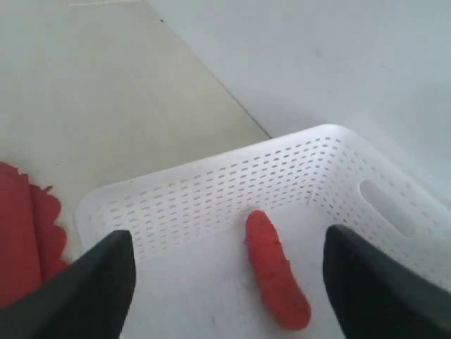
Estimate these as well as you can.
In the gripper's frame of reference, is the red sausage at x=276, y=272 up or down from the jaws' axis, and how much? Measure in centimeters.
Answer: Down 10.5 centimeters
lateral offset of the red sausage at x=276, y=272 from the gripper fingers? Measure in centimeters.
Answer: Right 4.0 centimeters
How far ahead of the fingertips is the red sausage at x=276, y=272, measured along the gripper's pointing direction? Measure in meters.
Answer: 0.120 meters
